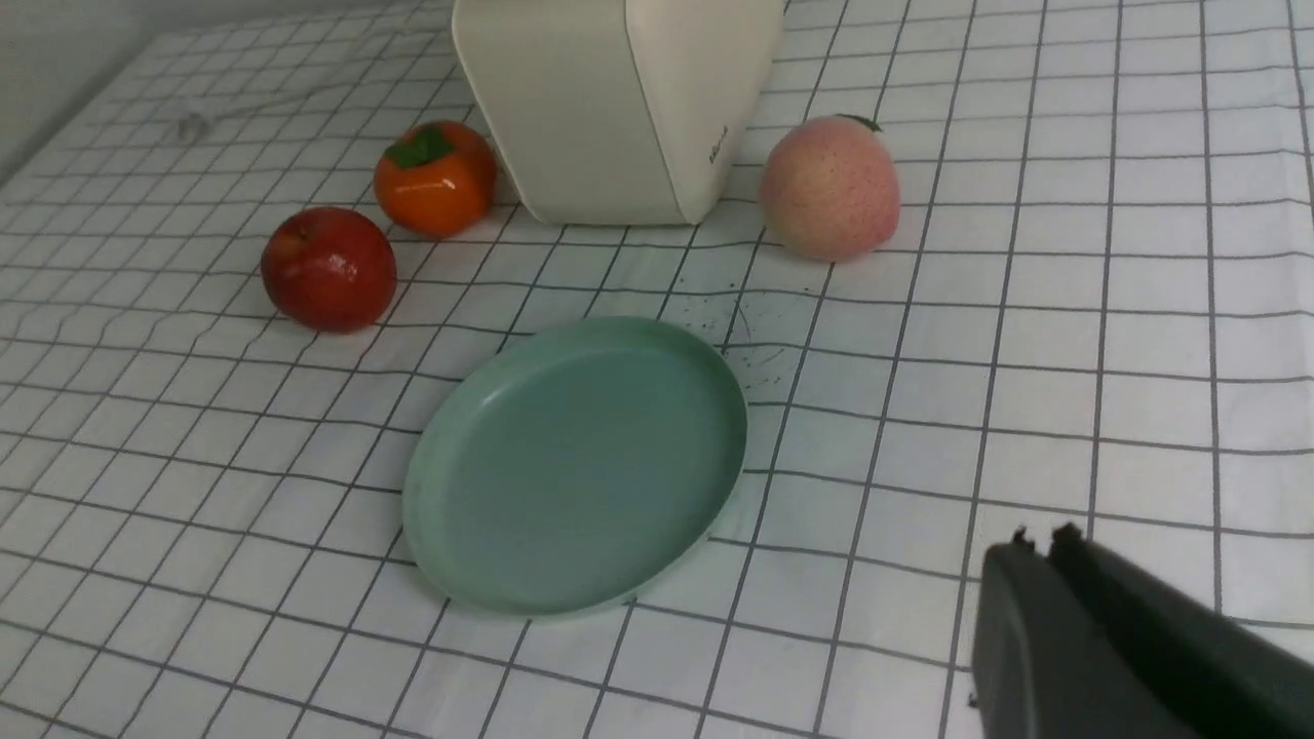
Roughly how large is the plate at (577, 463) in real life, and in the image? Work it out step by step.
Real size ≈ 18.7 cm
Opposite edges: (430, 580), (719, 354)
Apparent size = √((719 − 430)² + (580 − 354)²) = 367 px
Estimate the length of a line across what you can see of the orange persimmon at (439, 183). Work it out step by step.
Real size ≈ 7.8 cm
Opposite edges: (406, 134), (468, 227)
Apparent size = √((468 − 406)² + (227 − 134)²) = 112 px
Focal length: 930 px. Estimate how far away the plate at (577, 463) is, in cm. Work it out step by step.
Distance from the camera = focal length × real size ÷ apparent size = 930 × 18.7 ÷ 367 = 47.4 cm
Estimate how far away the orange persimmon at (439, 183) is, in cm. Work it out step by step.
Distance from the camera = focal length × real size ÷ apparent size = 930 × 7.8 ÷ 112 = 64.8 cm
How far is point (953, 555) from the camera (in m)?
0.40
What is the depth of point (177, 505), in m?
0.56
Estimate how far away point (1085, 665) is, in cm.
8.4
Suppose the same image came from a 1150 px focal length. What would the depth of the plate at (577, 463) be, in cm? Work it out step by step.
Distance from the camera = focal length × real size ÷ apparent size = 1150 × 18.7 ÷ 367 = 58.6 cm
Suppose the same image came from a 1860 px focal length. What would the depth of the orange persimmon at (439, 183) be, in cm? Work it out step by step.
Distance from the camera = focal length × real size ÷ apparent size = 1860 × 7.8 ÷ 112 = 129.5 cm
